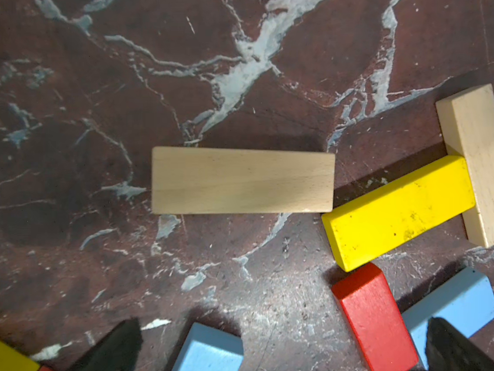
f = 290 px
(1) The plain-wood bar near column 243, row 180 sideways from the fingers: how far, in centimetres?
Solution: 1.9 centimetres to the left
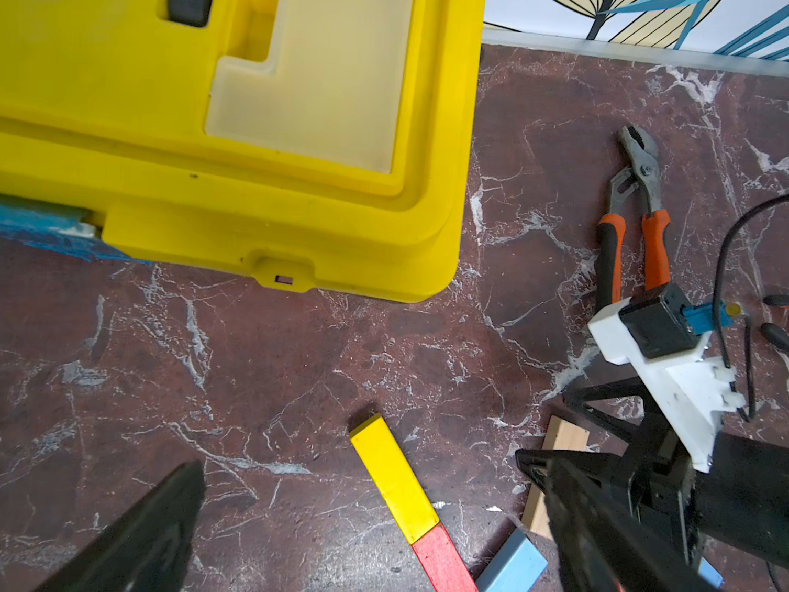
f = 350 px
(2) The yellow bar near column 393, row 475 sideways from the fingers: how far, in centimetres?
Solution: 1.7 centimetres to the right
